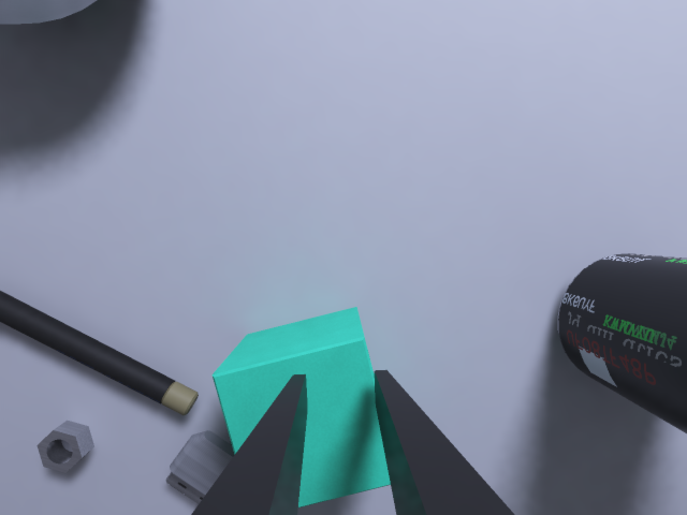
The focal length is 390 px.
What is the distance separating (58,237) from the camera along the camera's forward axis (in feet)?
0.631

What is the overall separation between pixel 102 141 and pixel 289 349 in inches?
5.44

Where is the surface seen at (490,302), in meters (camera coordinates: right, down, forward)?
(0.074, 0.022, 0.198)

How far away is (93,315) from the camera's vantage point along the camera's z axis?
195 millimetres

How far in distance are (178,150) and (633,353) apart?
21.1 centimetres

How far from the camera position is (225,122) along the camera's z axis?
0.190 m

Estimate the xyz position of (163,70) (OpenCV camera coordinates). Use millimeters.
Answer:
(-86, -90, 187)

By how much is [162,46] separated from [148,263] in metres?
0.104

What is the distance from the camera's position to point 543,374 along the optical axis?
0.659 feet

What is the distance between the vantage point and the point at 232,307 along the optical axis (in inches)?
7.72

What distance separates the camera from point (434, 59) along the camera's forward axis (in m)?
0.189

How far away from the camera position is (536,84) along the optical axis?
19.0cm

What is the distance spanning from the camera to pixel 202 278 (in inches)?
7.67

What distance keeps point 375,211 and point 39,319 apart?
168 millimetres
